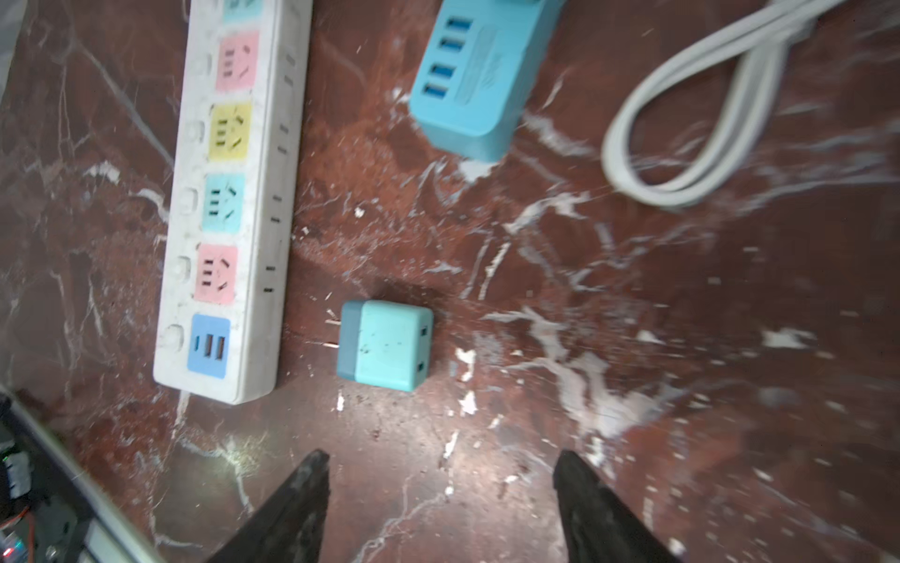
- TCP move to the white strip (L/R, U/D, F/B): left 127 millimeters, then up 37 millimeters, then forward 135 millimeters
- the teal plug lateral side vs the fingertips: left
